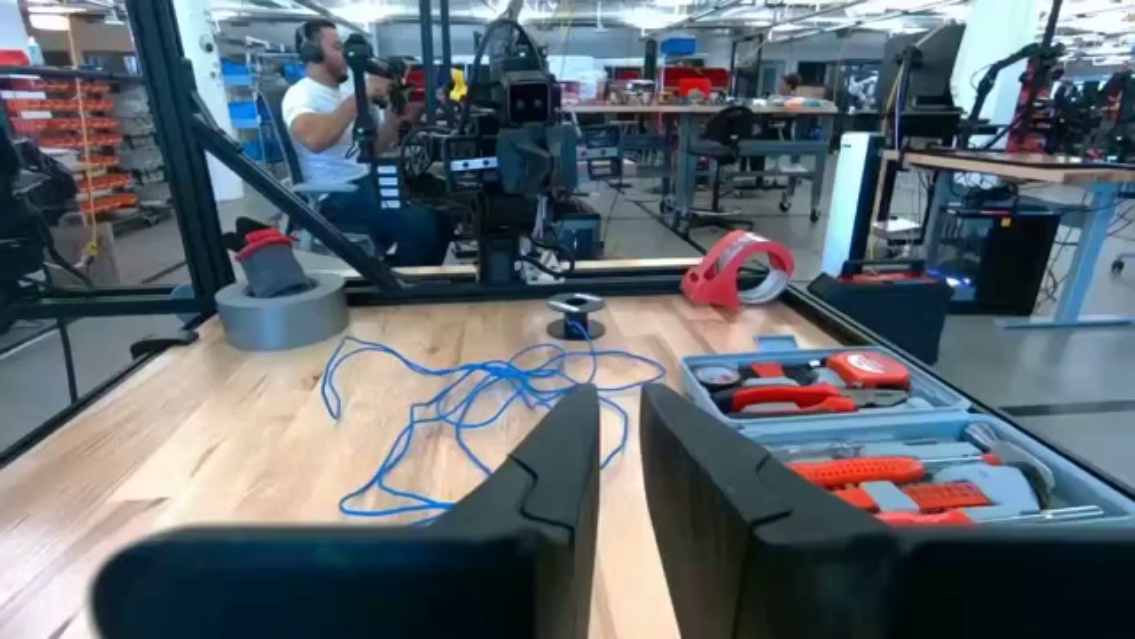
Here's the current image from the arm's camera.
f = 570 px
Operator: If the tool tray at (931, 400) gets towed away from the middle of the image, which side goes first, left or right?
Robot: right
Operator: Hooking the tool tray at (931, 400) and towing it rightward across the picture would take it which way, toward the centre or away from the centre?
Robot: away from the centre
